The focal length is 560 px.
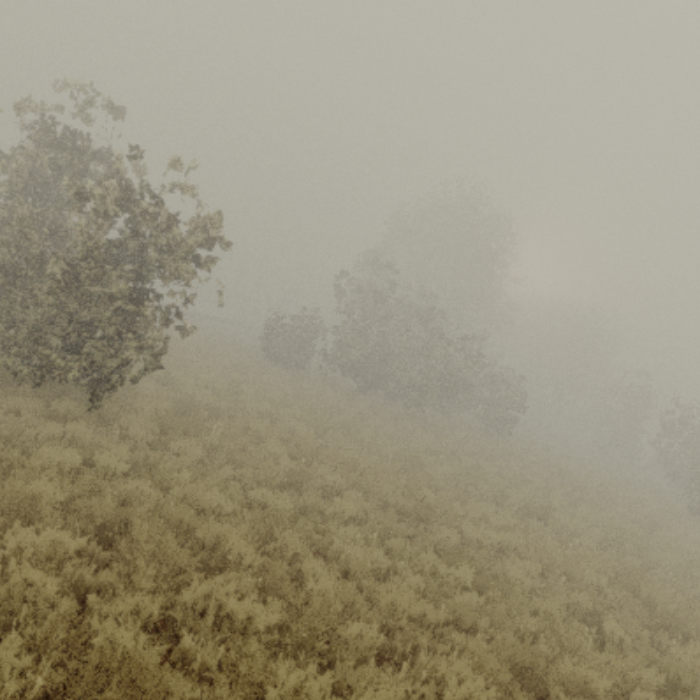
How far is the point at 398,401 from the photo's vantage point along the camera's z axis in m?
33.6

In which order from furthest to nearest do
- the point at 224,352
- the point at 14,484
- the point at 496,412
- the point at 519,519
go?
the point at 496,412 → the point at 224,352 → the point at 519,519 → the point at 14,484

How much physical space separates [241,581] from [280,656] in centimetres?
111

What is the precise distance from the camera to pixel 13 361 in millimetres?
11114

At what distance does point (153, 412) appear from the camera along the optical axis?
13.2 m

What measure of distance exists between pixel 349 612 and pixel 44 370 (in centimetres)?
833

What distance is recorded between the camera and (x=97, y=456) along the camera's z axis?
9.17 m

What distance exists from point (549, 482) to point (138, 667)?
20.6m

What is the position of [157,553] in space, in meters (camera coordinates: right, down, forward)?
(-2.20, 2.31, 6.76)

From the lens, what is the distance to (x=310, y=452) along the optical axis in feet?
48.2

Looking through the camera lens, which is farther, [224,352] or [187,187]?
[224,352]

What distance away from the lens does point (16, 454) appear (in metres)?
8.78

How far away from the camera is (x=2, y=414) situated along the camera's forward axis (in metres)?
10.7

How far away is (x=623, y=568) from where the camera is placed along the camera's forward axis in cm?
1346

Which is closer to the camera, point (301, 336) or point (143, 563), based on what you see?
point (143, 563)

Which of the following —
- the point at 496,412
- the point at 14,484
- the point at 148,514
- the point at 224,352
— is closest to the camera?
the point at 14,484

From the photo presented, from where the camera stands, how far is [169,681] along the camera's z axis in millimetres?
5042

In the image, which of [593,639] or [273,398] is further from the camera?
[273,398]

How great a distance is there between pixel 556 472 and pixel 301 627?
21299mm

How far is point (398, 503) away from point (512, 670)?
18.0ft

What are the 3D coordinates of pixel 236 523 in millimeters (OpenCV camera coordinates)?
(-1697, 2597, 8831)
